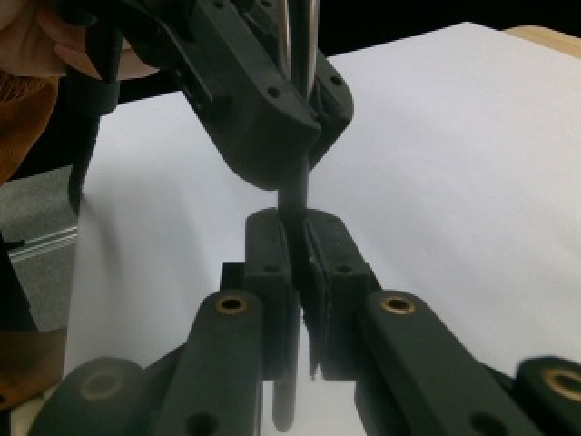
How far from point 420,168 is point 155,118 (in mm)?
274

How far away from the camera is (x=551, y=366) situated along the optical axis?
0.186 feet

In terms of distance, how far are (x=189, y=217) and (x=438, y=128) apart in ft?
0.741

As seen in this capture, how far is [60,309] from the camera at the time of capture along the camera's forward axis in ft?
3.315

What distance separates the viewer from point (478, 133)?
13.45 inches

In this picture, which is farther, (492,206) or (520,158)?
(520,158)

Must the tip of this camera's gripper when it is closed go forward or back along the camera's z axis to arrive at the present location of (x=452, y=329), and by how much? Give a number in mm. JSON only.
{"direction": "forward", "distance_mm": 97}

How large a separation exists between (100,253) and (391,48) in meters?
0.417

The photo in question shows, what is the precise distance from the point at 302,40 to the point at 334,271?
0.053 meters

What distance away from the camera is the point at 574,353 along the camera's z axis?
0.650ft

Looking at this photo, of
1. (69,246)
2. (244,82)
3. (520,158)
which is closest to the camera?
(244,82)

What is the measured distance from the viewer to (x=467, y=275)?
0.235 meters

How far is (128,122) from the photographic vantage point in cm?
41.5

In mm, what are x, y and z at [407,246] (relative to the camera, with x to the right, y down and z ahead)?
(72, 18, 255)

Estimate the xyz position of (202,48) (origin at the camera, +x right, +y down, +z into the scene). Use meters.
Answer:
(-0.022, -0.041, 0.094)

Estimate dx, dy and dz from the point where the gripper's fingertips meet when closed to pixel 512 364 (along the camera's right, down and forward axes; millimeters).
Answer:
(106, 63, 83)

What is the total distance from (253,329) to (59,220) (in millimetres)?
1472

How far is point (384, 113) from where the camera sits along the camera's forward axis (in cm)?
37.9

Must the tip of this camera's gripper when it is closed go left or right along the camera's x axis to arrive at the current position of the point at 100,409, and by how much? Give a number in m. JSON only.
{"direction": "left", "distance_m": 0.023}

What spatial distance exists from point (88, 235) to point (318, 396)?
0.204m

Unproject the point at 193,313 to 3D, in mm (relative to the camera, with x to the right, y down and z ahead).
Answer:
(-57, 56, 226)

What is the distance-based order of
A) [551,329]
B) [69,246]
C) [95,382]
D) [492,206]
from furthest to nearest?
[69,246]
[492,206]
[551,329]
[95,382]

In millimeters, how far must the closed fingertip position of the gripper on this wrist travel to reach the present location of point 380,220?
172

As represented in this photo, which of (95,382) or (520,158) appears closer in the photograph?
(95,382)

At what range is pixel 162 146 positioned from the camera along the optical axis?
371 millimetres

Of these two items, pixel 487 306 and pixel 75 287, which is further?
pixel 75 287

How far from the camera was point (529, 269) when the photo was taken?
0.236 metres
